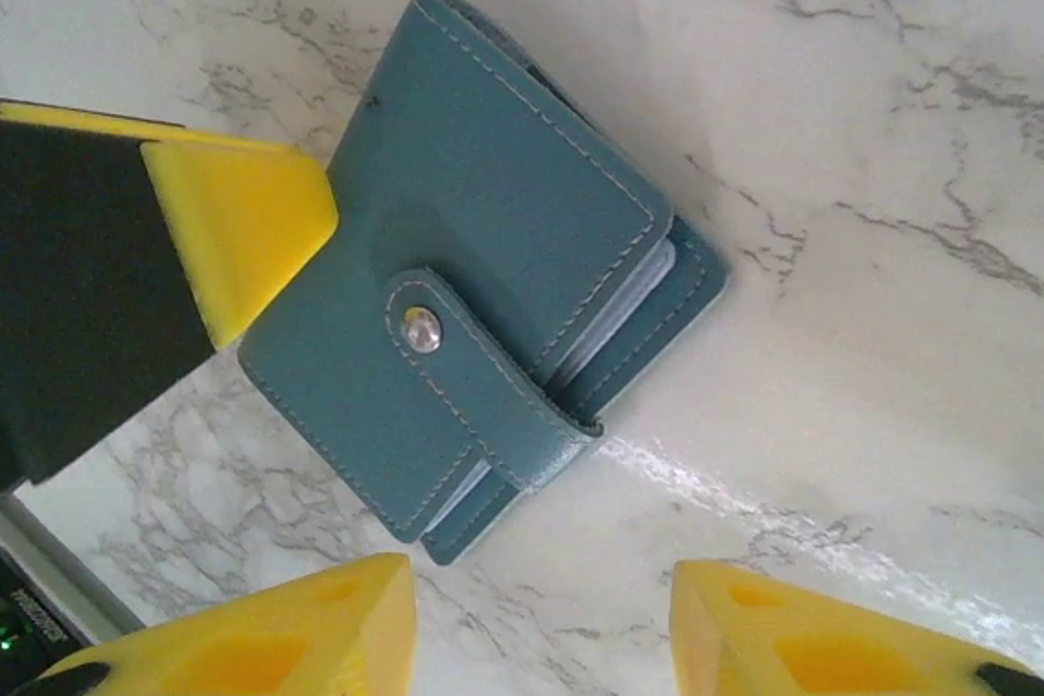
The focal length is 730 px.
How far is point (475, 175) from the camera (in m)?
0.137
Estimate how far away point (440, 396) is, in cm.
14.6
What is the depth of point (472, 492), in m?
0.160
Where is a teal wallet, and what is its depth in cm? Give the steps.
Pixel: (475, 262)
Opposite edges: (330, 164), (598, 435)
Span in pixels = sqrt((598 - 330)^2 + (435 - 164)^2) = 381 px
Physical span ≈ 7.9 cm
Distance = focal length * physical span / span in pixels = 730 * 7.9 / 381 = 15.1 cm
